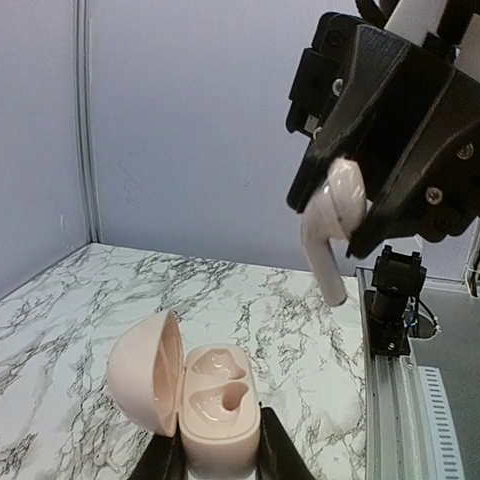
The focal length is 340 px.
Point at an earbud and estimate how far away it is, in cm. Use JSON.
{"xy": [335, 210], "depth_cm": 6.4}
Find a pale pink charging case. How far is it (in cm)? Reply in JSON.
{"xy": [206, 394], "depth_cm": 8.1}
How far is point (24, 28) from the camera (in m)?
0.574
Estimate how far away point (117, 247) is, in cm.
87.7
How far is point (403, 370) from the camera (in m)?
0.434
